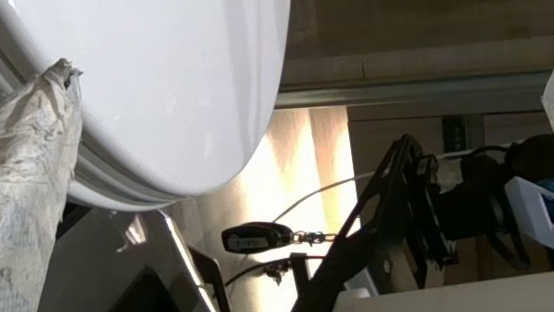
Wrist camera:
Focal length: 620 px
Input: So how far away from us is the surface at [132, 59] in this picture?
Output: ~9.5 in
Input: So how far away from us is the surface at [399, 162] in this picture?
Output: ~25.7 in
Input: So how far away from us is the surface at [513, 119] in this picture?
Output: ~49.3 in
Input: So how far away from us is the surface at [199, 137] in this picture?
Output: ~11.5 in
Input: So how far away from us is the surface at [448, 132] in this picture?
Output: ~50.5 in
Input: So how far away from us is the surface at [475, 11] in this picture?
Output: ~62.6 in
